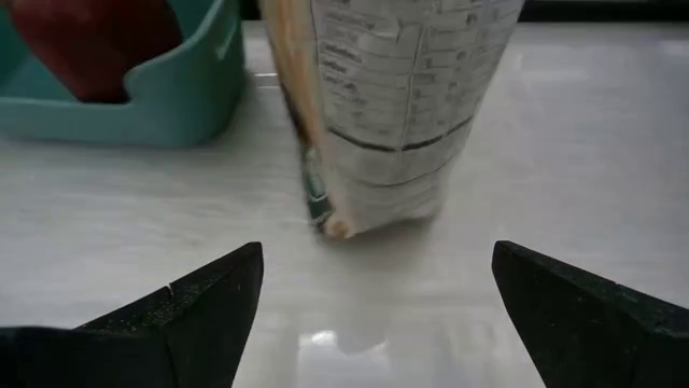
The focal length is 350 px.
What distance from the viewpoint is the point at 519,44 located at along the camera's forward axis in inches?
9.69

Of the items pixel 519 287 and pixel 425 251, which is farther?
pixel 425 251

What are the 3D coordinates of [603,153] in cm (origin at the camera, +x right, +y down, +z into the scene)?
(14.5, -2.5, 19.6)

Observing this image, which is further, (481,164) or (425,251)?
(481,164)

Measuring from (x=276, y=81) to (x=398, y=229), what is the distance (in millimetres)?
125

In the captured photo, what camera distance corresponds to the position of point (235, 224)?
171mm

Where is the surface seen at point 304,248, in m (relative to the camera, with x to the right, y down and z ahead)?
(-0.021, 0.024, 0.165)

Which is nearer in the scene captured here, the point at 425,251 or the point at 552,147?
the point at 425,251

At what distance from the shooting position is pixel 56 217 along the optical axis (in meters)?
0.173

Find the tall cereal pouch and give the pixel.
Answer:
(393, 108)

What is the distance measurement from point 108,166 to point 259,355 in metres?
0.134

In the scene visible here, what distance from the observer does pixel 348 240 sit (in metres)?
0.167

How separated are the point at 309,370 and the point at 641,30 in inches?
12.72

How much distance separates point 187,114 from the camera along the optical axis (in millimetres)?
164

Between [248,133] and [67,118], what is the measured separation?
8.3cm

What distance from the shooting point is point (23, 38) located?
0.439ft

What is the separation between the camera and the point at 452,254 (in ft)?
0.535

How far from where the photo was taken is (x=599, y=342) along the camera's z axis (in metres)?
0.067
